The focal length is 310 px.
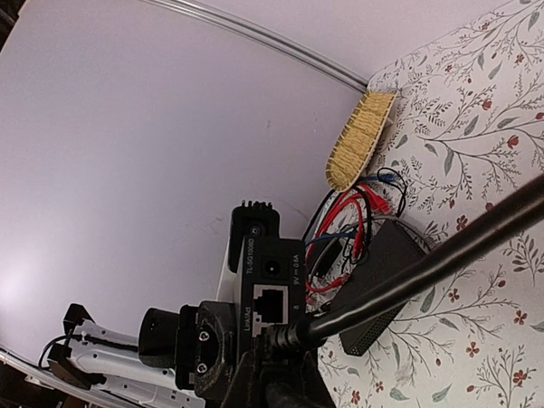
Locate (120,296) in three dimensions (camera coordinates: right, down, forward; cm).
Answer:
(-36.3, 22.1, 65.7)

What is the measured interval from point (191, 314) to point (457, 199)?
0.987 feet

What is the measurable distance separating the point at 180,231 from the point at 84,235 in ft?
0.78

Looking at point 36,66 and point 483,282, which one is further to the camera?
point 36,66

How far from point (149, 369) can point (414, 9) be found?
0.64 m

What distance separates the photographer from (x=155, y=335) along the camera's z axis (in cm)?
25.5

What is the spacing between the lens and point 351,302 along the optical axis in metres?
0.06

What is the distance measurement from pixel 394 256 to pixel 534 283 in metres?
0.18

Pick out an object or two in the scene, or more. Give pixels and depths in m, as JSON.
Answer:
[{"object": "plug", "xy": [289, 337], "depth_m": 0.078}]

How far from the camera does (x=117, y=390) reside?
1.232 feet

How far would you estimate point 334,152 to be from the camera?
2.115 feet

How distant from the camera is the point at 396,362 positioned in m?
0.30

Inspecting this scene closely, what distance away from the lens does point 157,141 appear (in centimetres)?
64.9

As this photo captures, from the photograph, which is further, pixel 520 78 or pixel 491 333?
pixel 520 78

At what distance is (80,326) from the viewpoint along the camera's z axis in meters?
0.32

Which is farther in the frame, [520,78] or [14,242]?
[14,242]

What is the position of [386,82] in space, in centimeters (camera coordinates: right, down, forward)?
(24.1, -25.7, 58.9)

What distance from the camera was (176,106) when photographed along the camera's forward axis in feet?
2.13
